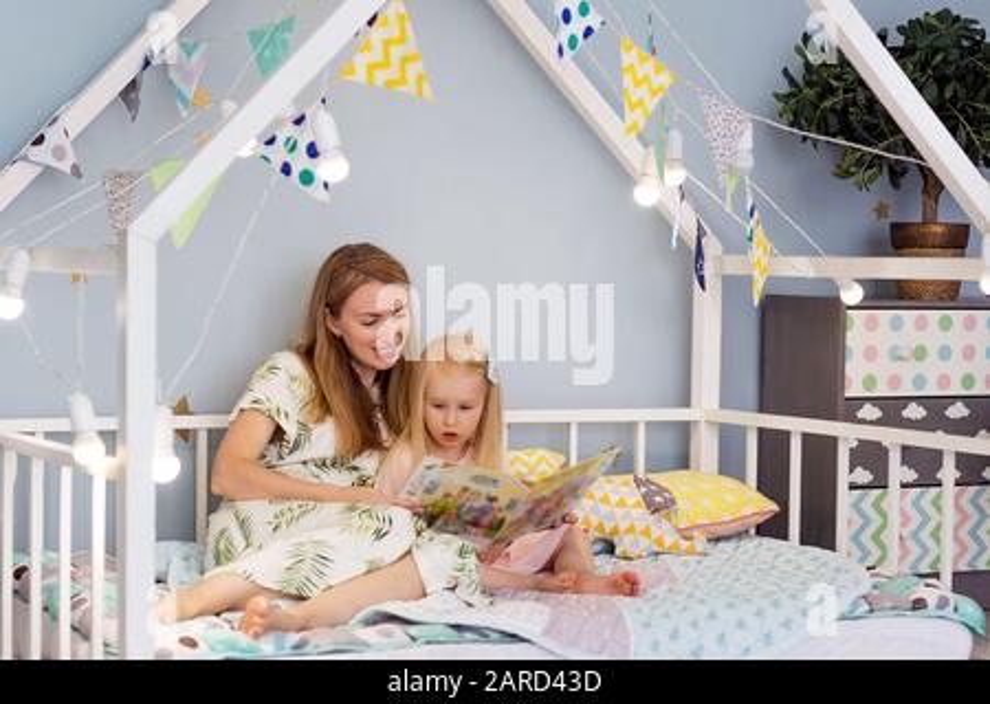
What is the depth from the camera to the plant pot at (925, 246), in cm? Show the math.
Edges: (929, 221), (929, 301)
True size across the view ≈ 15.5 cm
Size in the image = 301 − 221 = 80 px
Focal length ≈ 1640 px
Distance from the camera = focal length × true size ÷ size in the image = 1640 × 15.5 ÷ 80 = 317.8 cm
